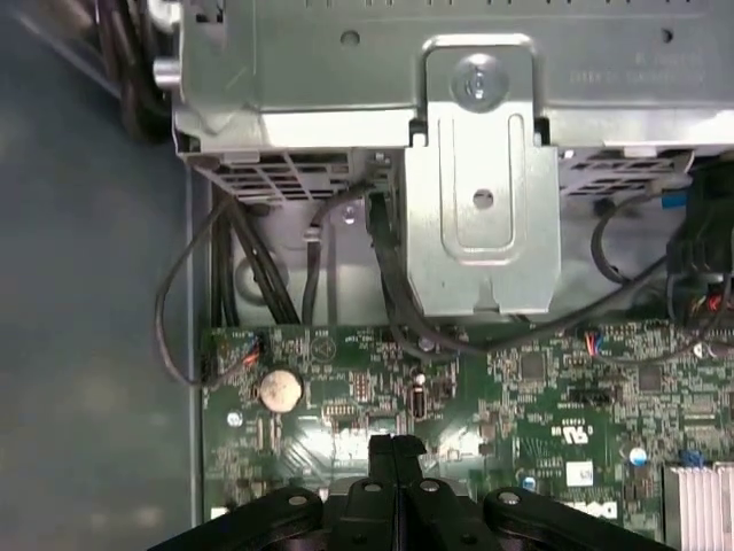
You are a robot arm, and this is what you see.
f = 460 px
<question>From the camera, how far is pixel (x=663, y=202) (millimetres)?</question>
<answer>about 214 mm</answer>
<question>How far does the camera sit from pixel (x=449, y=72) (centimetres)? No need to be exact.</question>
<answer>about 14 cm</answer>
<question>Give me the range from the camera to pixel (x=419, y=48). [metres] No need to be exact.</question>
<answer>about 0.14 m</answer>
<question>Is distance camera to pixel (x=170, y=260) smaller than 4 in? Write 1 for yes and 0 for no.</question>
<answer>0</answer>
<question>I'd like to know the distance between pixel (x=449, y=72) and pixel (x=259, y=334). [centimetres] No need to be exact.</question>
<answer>about 14 cm</answer>
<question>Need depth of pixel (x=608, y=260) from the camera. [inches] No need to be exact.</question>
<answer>about 9 in</answer>
